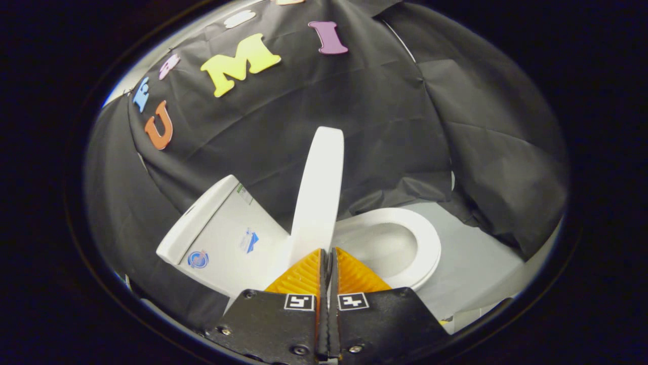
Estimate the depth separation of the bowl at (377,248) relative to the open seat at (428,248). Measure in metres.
0.160
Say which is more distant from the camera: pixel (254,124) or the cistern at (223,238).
pixel (254,124)
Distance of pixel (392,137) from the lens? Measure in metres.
0.868
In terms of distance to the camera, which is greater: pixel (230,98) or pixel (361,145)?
pixel (361,145)
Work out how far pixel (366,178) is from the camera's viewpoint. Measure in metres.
1.048
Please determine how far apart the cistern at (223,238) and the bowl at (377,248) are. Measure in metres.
0.472
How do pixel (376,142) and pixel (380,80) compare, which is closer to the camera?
pixel (380,80)
